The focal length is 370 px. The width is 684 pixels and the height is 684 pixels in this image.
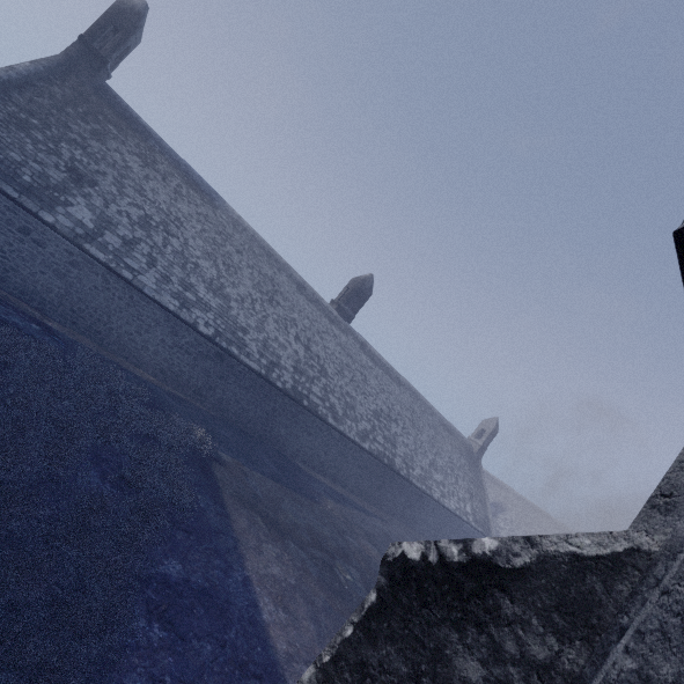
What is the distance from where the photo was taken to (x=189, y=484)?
30.9 ft

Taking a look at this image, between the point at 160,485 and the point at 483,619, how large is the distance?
871 centimetres

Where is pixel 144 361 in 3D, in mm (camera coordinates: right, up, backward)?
(-8615, -884, -16074)

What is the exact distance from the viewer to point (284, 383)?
19.7 meters

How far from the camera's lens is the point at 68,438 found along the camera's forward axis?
737 centimetres

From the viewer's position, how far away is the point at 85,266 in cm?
1425

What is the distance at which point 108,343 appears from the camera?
15251 mm

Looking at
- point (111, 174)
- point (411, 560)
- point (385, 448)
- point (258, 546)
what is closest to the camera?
point (411, 560)

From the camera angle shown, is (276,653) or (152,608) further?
(276,653)

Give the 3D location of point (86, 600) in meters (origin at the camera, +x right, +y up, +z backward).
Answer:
(-3.35, -3.39, -4.75)

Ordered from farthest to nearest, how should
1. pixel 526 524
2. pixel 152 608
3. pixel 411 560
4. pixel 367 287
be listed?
pixel 526 524, pixel 367 287, pixel 152 608, pixel 411 560

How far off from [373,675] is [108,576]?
199 inches

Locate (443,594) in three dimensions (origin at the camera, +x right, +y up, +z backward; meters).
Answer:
(0.63, -1.58, -2.27)

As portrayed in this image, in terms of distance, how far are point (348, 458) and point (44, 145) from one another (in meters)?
20.9

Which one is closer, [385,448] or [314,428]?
[314,428]

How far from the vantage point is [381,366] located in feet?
99.0

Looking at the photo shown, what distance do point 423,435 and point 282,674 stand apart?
25360 millimetres

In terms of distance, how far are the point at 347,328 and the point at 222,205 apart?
11.9 meters

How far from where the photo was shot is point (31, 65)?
1508 centimetres

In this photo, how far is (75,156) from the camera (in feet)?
49.9

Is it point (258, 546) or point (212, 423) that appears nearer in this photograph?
point (258, 546)

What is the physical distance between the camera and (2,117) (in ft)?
44.3

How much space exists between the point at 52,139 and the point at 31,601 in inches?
669
